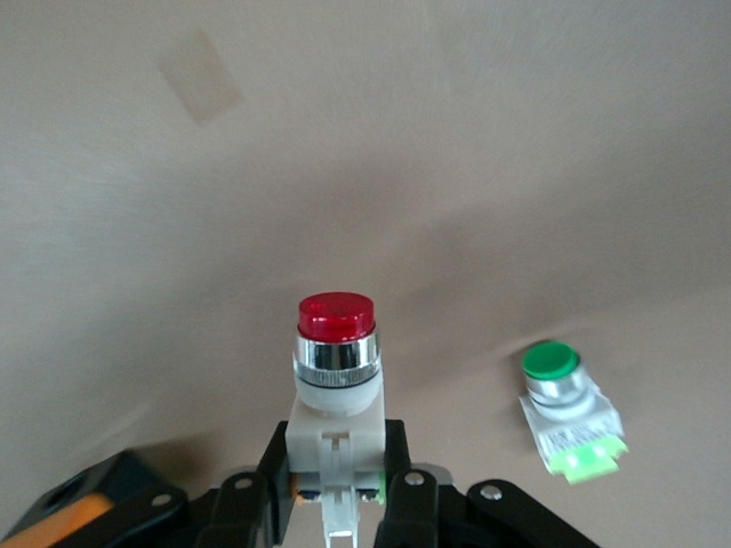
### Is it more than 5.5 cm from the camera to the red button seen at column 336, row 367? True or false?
True.

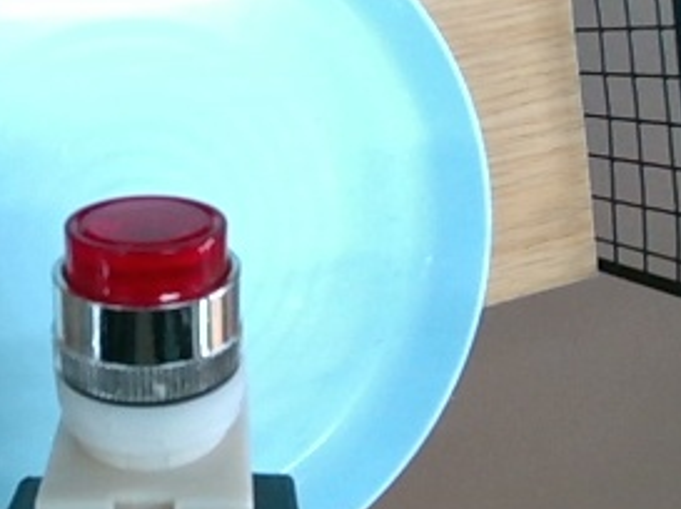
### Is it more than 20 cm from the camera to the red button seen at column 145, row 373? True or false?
False.

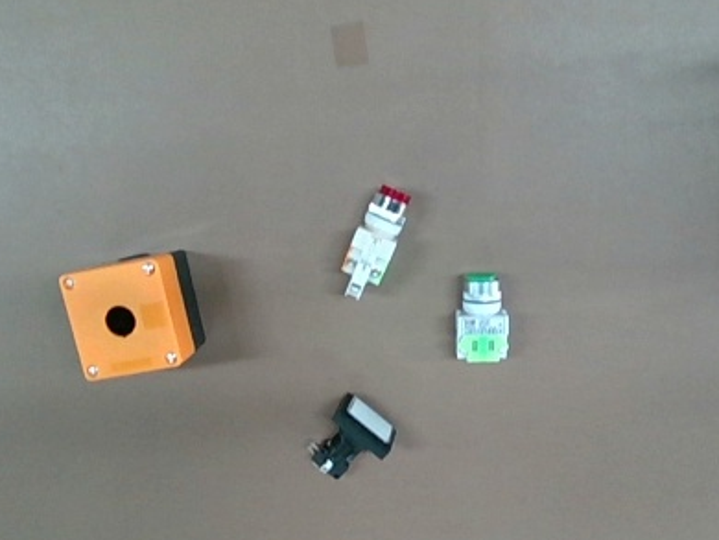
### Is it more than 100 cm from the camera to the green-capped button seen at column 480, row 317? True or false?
False.

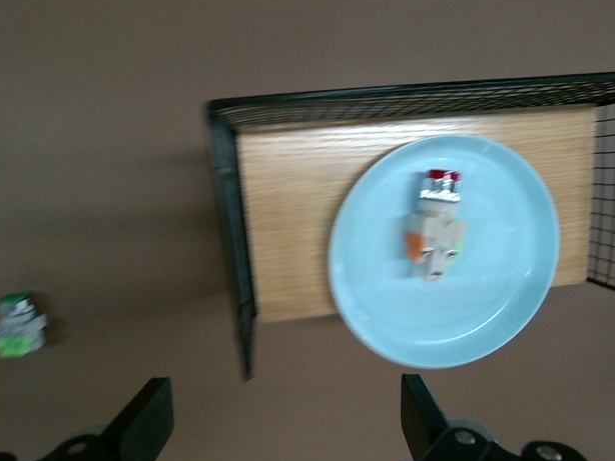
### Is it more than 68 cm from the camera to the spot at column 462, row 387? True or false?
False.

